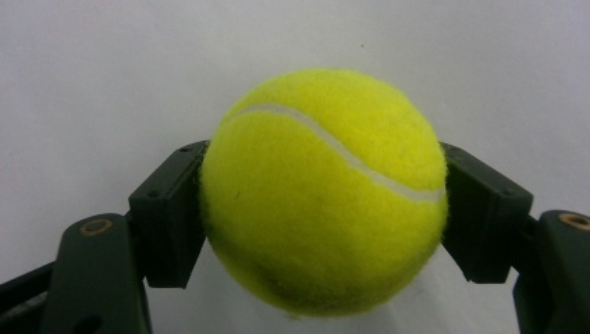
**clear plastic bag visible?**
Nope.

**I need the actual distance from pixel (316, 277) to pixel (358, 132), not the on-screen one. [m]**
Around 0.033m.

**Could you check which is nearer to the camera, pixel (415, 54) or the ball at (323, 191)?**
The ball at (323, 191).

